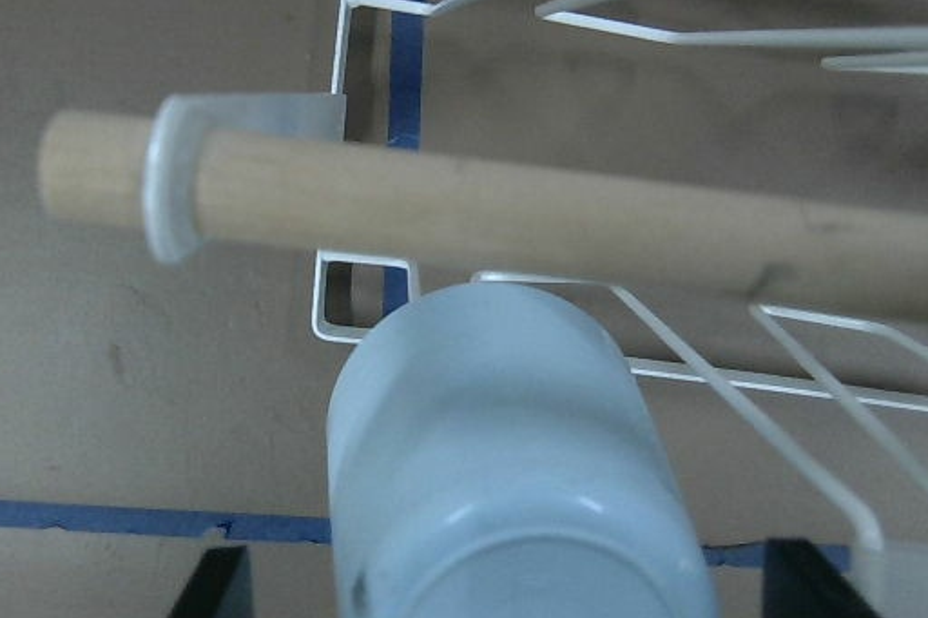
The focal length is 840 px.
Question: Cropping slivers off the image's upper edge, which object is lost sooner, the wooden dowel near (x=579, y=212) or the cup near (x=517, y=528)?
Answer: the wooden dowel

Question: After rotating the image 180 degrees, would the cup near (x=517, y=528) be shown lower than the wooden dowel near (x=579, y=212)?
Answer: no

